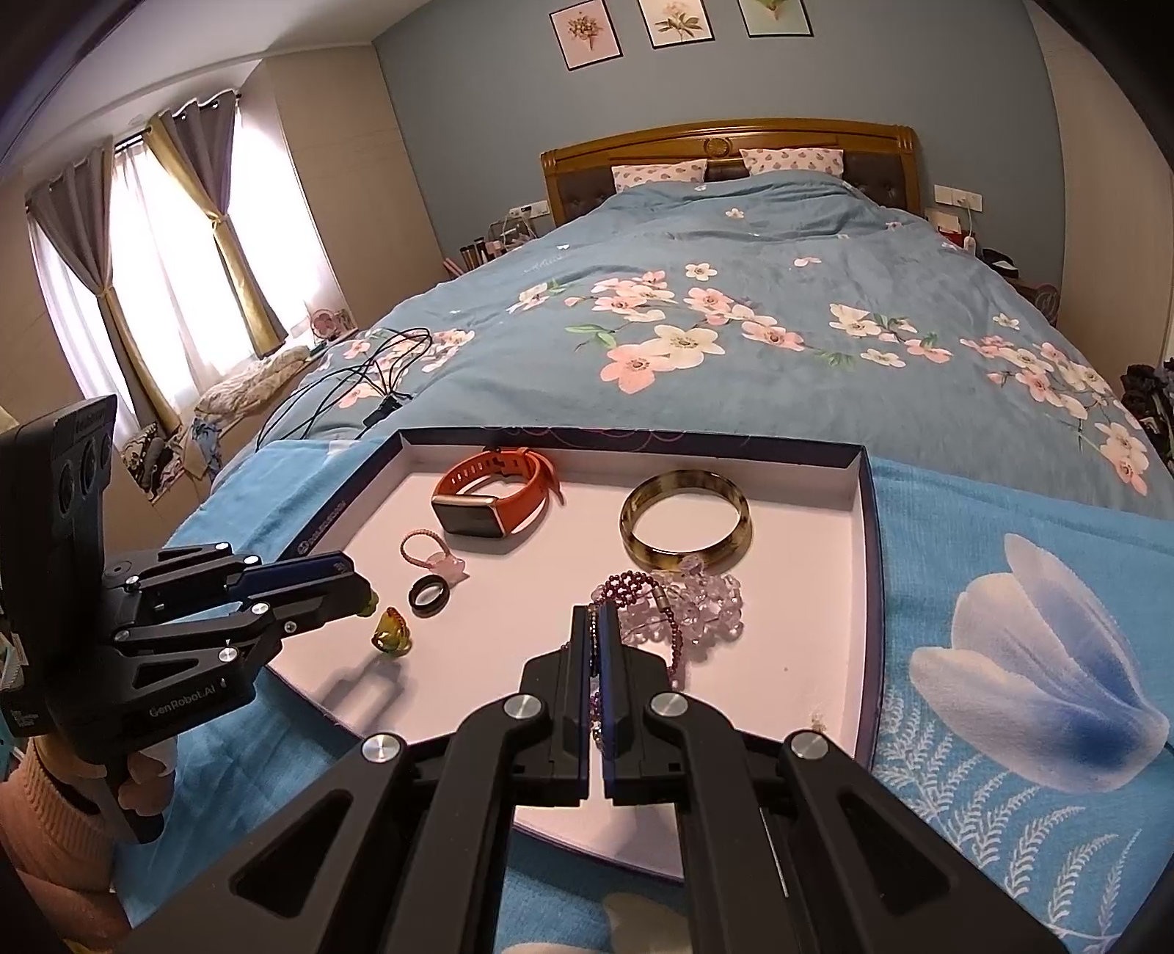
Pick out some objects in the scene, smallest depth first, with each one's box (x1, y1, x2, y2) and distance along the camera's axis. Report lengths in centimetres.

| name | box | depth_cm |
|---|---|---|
| white shallow box lid | [271, 429, 883, 877] | 15.2 |
| pink hair tie | [400, 529, 468, 586] | 22.1 |
| brown patterned bangle | [619, 470, 753, 571] | 23.1 |
| orange smart watch | [431, 448, 563, 539] | 23.3 |
| pink patterned pillow | [740, 148, 844, 178] | 119.4 |
| pink patterned pillow | [612, 159, 707, 194] | 163.5 |

